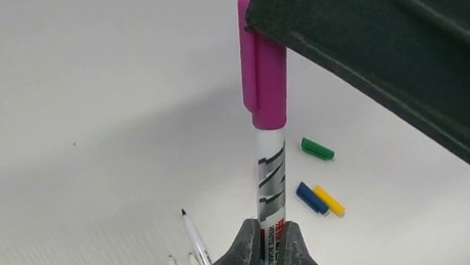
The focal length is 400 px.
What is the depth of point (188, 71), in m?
0.456
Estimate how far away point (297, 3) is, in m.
0.097
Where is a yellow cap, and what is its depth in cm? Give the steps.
Position in the image: (337, 209)
Edges: (315, 186), (343, 214)
Span in the image = sqrt((343 - 315)^2 + (214 - 186)^2) = 40 px
Actual span ≈ 4.4 cm
Depth = focal length * actual span / span in the image = 400 * 4.4 / 40 = 44.0 cm
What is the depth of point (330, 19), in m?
0.097
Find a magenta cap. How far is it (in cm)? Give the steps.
Position in the image: (263, 55)
Edges: (241, 58), (285, 55)
Span in the image = sqrt((285 - 241)^2 + (58 - 55)^2) = 44 px
Actual span ≈ 1.3 cm
Depth = focal length * actual span / span in the image = 400 * 1.3 / 44 = 11.8 cm
